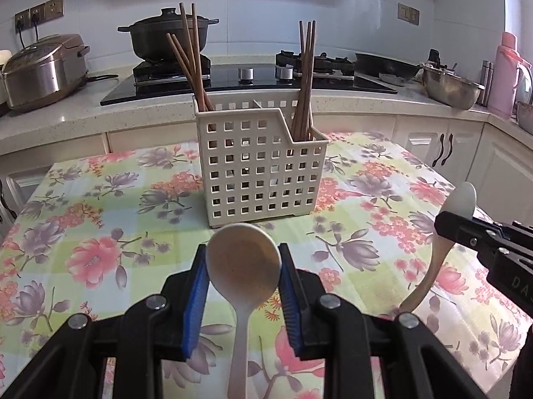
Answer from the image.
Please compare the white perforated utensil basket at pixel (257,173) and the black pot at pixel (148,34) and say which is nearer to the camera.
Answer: the white perforated utensil basket
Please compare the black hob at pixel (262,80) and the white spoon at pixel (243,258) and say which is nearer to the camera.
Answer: the white spoon
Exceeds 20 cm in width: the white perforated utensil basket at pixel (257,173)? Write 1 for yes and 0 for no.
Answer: 0
